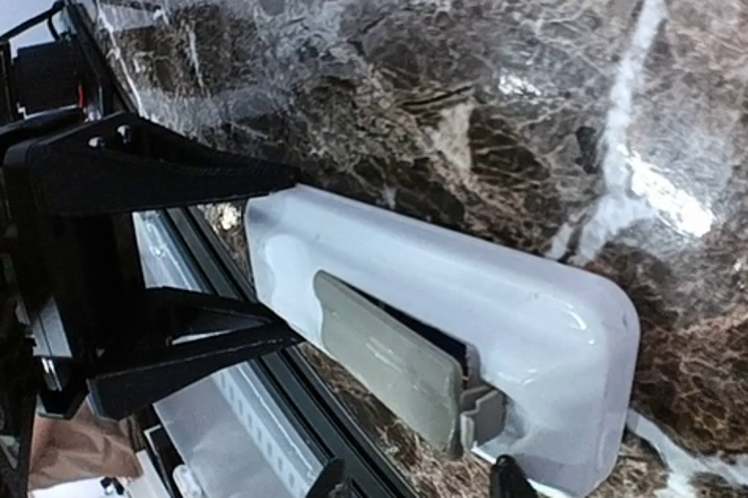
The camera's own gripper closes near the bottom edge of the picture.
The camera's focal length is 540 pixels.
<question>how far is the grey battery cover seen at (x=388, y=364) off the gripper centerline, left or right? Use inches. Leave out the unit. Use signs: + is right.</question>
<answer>-0.3</answer>
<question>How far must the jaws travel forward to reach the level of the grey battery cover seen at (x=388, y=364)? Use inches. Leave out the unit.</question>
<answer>0.9</answer>
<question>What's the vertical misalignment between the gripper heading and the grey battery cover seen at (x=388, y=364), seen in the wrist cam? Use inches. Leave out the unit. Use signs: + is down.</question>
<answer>-0.3</answer>
